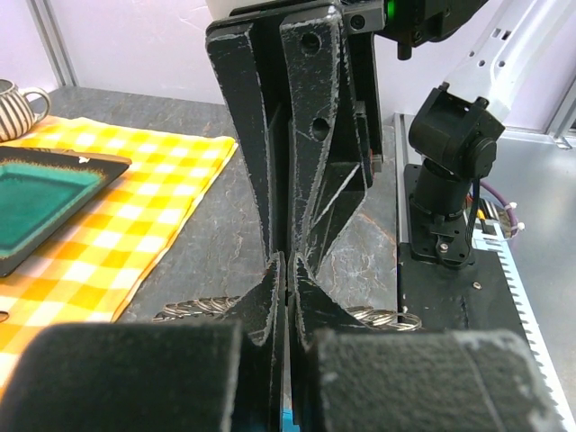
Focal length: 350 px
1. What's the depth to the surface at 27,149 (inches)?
19.5
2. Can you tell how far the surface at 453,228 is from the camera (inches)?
16.7
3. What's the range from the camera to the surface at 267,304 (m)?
0.092
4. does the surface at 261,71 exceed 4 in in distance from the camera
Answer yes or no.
yes
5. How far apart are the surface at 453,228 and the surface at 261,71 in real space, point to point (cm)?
35.5
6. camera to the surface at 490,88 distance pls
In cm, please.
34.0
